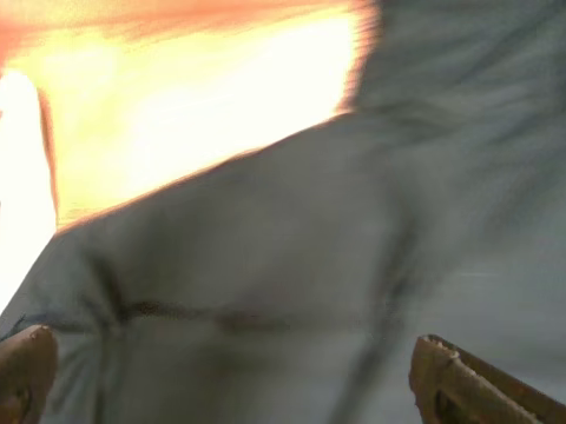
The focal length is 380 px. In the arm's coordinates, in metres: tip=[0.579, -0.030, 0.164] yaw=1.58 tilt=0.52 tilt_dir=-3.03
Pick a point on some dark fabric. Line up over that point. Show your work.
Dark fabric: pixel (238, 299)
Spot straight below the gripper: (249, 277)
Gap right in the picture ≈ -0.007 m
Gap up in the picture ≈ -0.016 m
Picture right, in the arm's axes = (cos(yaw), sin(yaw)) = (cos(1.58), sin(1.58)) = (-0.009, 1.000)
Picture up, in the arm's axes = (-sin(yaw), cos(yaw)) = (-1.000, -0.009)
Move = gap right * picture right + gap up * picture up = -0.007 * (-0.009, 1.000) + (-0.016) * (-1.000, -0.009) = (0.016, -0.007) m
Goal = tip + move = (0.579, -0.030) + (0.016, -0.007) = (0.595, -0.037) m
Length of the move = sqrt(0.016^2 + (-0.007)^2) = 0.017 m
Lined up already (within 0.02 m)? 0.017 < 0.02, so yes
